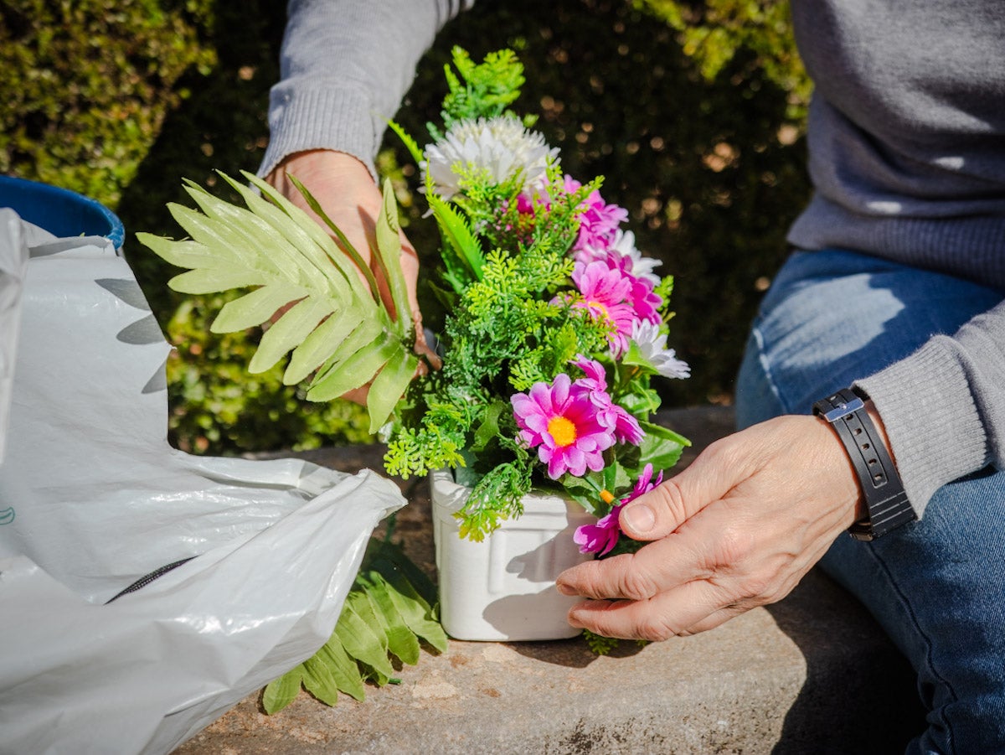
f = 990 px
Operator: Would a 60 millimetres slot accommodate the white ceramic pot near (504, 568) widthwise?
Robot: no
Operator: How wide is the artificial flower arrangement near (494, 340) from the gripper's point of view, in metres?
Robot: 0.162 metres or so.
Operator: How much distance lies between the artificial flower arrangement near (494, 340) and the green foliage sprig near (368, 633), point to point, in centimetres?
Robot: It's about 15.8 centimetres.
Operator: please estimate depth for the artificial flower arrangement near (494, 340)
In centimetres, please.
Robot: About 45.3 centimetres.
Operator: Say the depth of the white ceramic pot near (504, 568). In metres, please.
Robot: 0.477 metres or so.
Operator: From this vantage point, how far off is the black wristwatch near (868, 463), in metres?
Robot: Somewhere near 0.441 metres.
